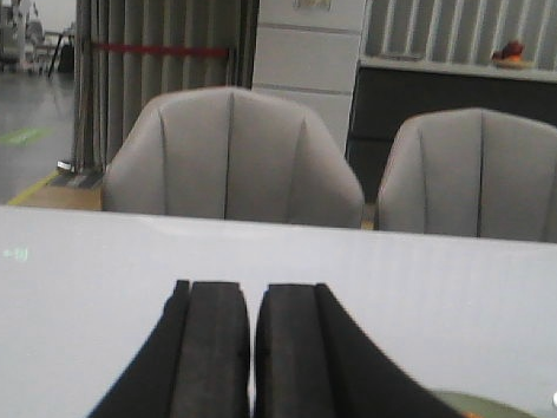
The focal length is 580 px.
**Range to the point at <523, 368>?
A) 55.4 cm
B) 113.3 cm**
A

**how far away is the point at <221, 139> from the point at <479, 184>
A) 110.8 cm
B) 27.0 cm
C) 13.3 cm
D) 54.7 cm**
D

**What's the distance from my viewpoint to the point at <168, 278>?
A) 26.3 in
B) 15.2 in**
A

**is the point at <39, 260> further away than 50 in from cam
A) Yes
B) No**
B

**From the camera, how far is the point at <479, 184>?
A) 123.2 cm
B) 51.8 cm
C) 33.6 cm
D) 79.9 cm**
A

